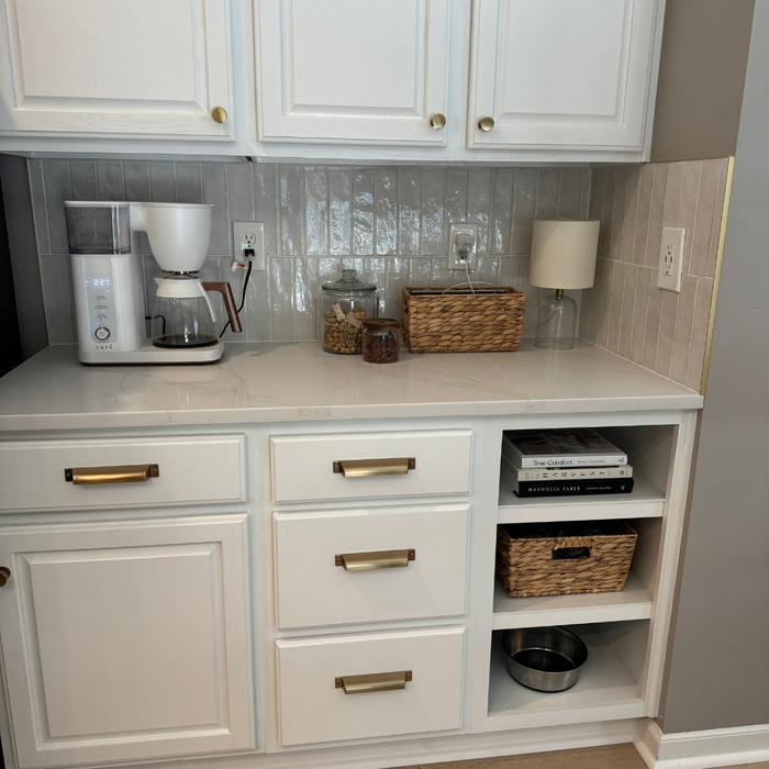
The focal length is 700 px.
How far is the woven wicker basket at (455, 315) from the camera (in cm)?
174.7
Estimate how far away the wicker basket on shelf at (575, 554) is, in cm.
160.1
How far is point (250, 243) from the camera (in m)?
1.80
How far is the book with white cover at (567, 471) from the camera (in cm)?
154.1
